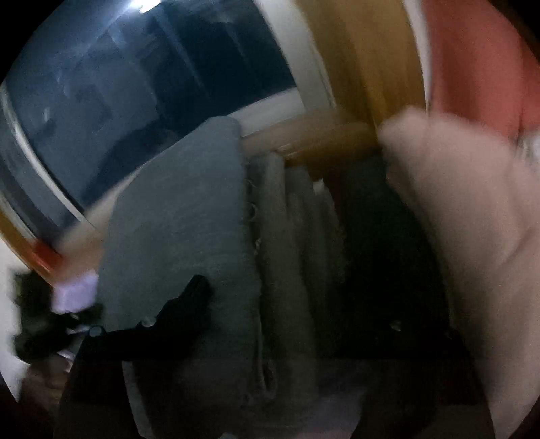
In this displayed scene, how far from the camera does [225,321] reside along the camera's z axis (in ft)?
0.294

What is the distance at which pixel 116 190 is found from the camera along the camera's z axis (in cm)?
40.5

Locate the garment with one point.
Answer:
(189,236)

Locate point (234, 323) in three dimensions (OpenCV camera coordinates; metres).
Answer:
(-0.017, 0.046, 0.089)

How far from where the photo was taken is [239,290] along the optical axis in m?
0.102

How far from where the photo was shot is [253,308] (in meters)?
0.095

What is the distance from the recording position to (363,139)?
0.679ft

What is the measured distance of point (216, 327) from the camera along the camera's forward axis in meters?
0.087

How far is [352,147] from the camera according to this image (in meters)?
0.210

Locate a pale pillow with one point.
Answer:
[473,236]

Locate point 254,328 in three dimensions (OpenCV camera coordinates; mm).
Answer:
(-8, 48, 88)

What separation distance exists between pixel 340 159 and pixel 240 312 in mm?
194

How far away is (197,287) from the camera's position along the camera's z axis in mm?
95
